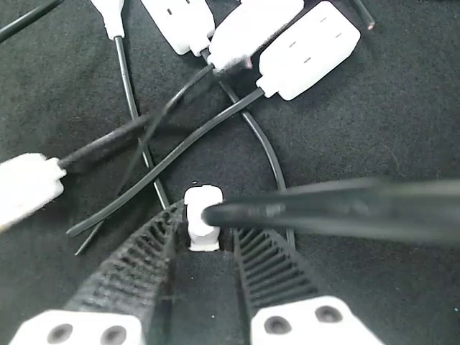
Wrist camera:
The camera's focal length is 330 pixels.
[request] how wide is the white plug @ <323, 39>, more than 0.01 m?
[reply] yep
[request] The white plug @ <323, 39> is how far from the camera, in metres? Digits only.
[reply] 0.171
[request] Longest visible extent of the white plug @ <323, 39>, in metres? Digits only.
[reply] 0.056
